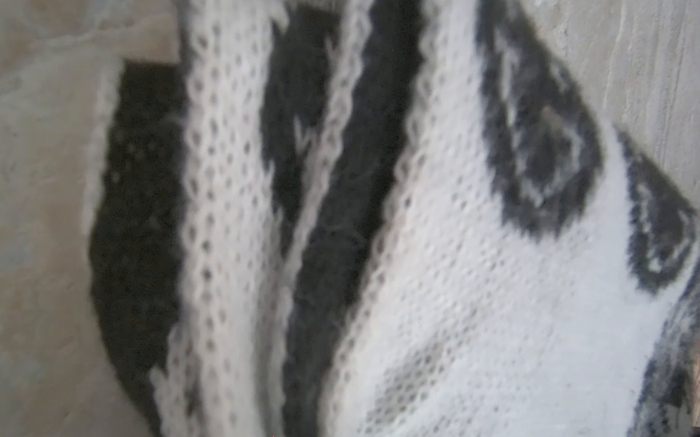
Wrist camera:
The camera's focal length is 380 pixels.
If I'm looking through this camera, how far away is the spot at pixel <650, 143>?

30.6 centimetres.

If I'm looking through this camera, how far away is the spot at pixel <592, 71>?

22.9 centimetres.

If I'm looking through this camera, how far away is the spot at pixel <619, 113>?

26.0 centimetres.

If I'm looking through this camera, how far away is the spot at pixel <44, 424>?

6.8 centimetres.

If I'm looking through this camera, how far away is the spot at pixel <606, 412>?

15.0 centimetres.

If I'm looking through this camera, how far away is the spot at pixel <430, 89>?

6.8 centimetres.

